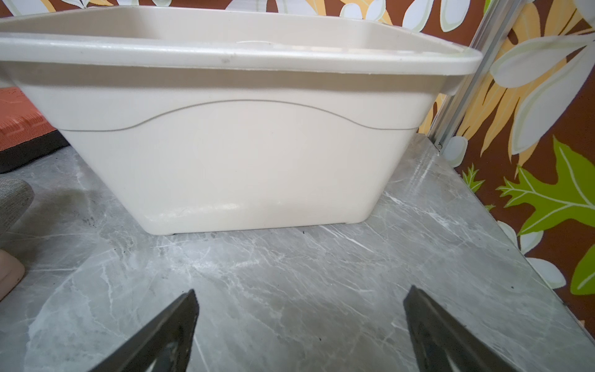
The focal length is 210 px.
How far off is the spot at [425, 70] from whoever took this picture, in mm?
124 millimeters.
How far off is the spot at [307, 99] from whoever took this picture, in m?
0.135 meters.
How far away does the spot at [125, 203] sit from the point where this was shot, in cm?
18.5 centimeters.
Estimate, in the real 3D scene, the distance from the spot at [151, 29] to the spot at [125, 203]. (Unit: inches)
8.4 inches.
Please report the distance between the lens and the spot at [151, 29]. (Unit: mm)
260 millimeters.
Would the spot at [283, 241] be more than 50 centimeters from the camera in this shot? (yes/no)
No.
